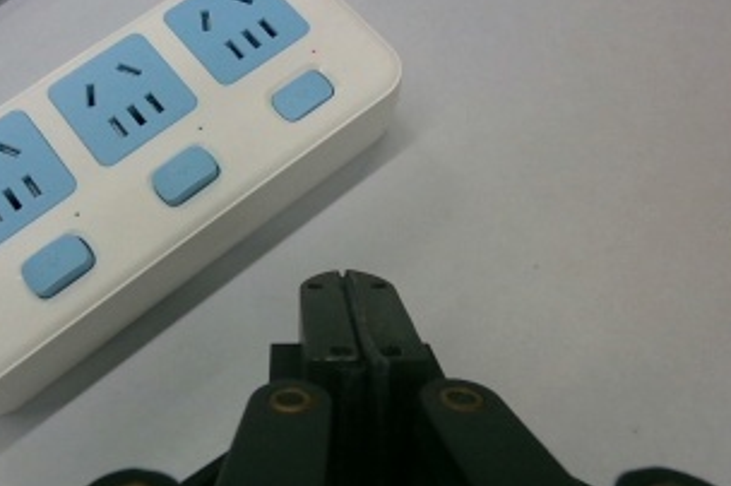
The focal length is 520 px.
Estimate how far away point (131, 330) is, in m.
0.165
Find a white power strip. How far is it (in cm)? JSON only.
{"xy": [25, 236], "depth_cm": 14.2}
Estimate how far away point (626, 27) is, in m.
0.197
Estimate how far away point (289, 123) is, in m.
0.152
